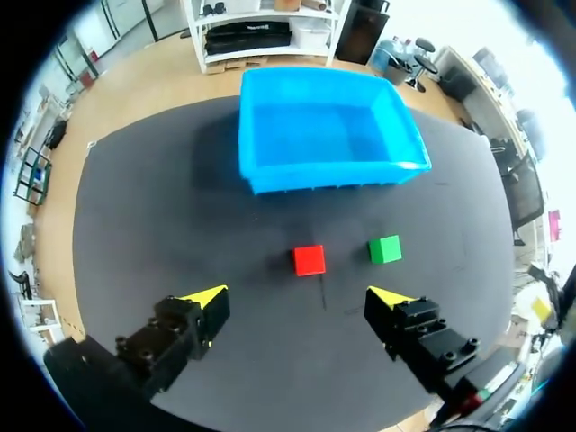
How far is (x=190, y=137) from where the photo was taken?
24.0 centimetres

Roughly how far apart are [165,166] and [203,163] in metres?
0.068

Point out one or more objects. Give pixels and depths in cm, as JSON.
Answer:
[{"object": "green cube", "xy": [386, 249], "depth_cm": 20.5}, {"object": "box", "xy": [262, 172], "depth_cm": 16.4}, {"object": "red cube", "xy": [308, 259], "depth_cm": 19.4}]

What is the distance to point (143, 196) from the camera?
209mm

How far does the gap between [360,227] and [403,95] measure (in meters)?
1.879

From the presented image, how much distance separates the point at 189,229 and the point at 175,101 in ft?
4.989

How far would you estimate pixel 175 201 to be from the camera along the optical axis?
0.707ft

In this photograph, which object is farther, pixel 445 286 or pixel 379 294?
pixel 445 286

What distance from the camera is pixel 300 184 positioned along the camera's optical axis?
214 mm

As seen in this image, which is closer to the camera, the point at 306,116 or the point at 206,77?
the point at 306,116

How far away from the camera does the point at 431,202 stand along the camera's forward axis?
261 millimetres

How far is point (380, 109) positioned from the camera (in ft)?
0.851

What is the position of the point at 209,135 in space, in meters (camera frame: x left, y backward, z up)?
(0.131, -0.243, 0.127)

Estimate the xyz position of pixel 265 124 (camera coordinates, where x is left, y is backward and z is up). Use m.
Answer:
(0.044, -0.247, 0.138)

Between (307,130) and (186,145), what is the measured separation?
0.184 meters

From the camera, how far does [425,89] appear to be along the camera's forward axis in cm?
140.1

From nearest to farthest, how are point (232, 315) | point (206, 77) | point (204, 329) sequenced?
point (204, 329), point (232, 315), point (206, 77)

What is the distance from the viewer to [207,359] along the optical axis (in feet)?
0.578
